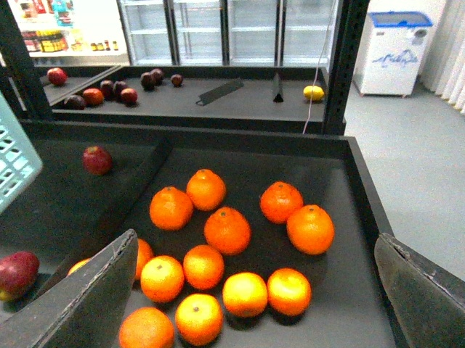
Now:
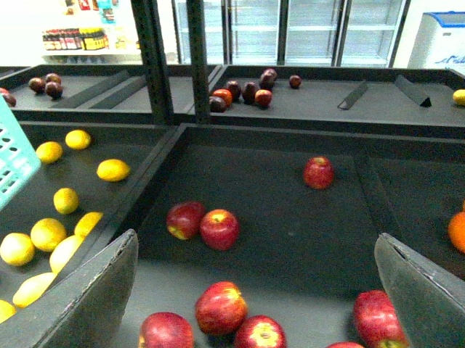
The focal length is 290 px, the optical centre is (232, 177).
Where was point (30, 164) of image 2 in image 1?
[31, 164]
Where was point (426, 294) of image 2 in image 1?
on the gripper
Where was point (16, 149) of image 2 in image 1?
[17, 150]
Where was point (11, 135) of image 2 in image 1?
[12, 137]
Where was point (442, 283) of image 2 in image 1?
on the gripper
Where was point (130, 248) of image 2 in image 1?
on the gripper
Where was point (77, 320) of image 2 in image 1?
on the gripper
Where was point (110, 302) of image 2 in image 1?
on the gripper
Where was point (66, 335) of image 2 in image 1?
on the gripper
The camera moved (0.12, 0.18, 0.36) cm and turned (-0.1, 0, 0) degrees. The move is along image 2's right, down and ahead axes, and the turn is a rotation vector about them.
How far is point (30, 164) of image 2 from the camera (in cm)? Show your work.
In image 1: (31, 164)
Lens distortion: small
With the camera's turn undone = (31, 164) rotated by (0.1, 0, 0) degrees = (31, 163)
Disparity in x = 31 - 30 = 1 px, too small to triangulate
Depth ~ 54.7 cm
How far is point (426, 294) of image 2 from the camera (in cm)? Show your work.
In image 1: it moves with the camera, so can't triangulate
Depth ~ 7.7 cm
